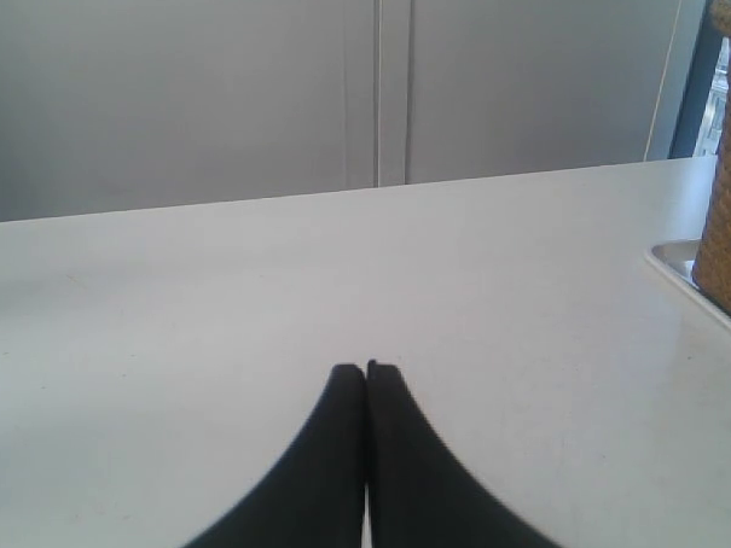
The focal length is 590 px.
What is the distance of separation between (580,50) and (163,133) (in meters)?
0.724

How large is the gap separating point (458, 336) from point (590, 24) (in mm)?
791

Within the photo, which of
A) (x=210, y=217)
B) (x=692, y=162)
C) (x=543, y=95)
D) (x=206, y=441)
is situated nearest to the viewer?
(x=206, y=441)

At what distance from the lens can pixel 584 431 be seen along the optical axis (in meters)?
0.381

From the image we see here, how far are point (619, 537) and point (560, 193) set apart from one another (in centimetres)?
49.4

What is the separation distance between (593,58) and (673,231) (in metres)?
0.545

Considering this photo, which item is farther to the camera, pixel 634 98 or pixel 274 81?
pixel 634 98

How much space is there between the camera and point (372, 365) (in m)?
0.399

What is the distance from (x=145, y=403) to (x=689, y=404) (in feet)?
1.186

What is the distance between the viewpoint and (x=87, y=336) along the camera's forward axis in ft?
1.582

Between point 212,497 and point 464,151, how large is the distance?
2.817 ft

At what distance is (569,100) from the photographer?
3.537ft

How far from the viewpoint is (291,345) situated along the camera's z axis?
0.466 metres

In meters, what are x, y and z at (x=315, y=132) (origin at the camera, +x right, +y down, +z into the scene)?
(-0.084, -0.240, 0.995)

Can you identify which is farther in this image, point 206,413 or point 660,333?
point 660,333

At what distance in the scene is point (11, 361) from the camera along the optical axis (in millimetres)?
453

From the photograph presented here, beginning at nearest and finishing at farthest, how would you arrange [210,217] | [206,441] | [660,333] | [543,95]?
[206,441], [660,333], [210,217], [543,95]

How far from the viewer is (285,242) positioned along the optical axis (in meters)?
0.633

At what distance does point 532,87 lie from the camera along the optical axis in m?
1.050

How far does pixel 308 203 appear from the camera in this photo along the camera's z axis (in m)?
0.730

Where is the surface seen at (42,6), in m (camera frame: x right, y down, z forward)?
(-0.447, -0.371, 0.810)

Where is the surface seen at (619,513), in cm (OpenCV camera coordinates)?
(13.4, 12.6, 32.5)

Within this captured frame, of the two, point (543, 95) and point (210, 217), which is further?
point (543, 95)
